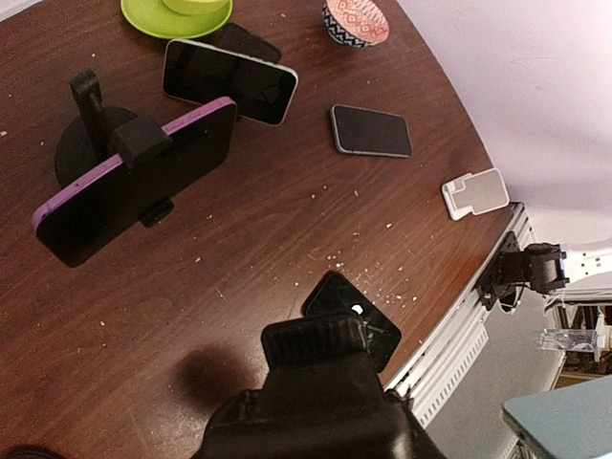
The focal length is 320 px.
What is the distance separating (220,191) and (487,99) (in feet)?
2.045

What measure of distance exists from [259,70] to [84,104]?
0.606 ft

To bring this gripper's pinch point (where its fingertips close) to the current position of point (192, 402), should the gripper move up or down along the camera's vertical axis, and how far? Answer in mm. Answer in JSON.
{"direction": "down", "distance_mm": 120}

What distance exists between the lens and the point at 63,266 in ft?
0.823

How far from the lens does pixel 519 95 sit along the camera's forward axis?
54.9 cm

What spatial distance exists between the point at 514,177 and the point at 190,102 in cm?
70.9

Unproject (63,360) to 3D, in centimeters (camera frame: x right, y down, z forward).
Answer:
(-25.0, 12.0, 23.8)

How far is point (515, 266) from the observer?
53.5cm

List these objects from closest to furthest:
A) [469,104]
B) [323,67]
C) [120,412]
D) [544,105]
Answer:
[120,412] → [323,67] → [544,105] → [469,104]

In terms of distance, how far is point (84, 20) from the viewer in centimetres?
26.8

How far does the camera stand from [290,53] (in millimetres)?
407

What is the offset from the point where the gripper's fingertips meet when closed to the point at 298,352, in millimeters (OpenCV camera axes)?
(-6, -15, 10)

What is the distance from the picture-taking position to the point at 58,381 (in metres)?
0.231

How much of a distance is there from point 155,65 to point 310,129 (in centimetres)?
21.6

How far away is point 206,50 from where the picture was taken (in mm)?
276

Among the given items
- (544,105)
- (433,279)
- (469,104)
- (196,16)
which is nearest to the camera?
(196,16)

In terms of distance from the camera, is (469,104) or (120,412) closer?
(120,412)

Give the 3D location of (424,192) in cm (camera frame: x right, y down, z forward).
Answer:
(17.7, -7.6, 49.8)

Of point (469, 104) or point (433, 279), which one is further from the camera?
point (469, 104)

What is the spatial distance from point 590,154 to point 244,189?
2.250 ft

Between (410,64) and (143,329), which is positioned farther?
(410,64)

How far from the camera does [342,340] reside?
103mm

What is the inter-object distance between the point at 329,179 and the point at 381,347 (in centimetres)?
23.3

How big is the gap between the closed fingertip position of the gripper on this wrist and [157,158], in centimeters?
15.6

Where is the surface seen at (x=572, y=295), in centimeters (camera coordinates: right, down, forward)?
(68.6, 15.0, 66.1)

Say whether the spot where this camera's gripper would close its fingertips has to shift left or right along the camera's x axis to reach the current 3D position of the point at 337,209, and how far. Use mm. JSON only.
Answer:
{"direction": "right", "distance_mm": 28}

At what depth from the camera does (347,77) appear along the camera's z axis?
17.79 inches
